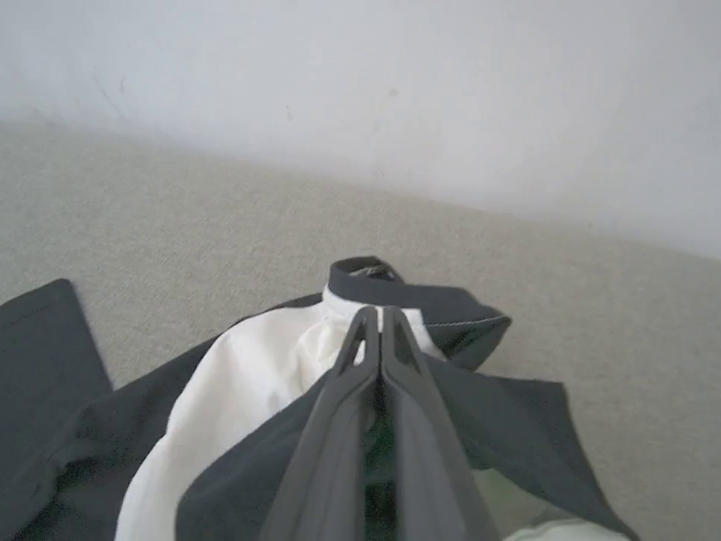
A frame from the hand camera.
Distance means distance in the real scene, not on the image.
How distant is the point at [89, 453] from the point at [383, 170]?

Roughly 15.5 inches.

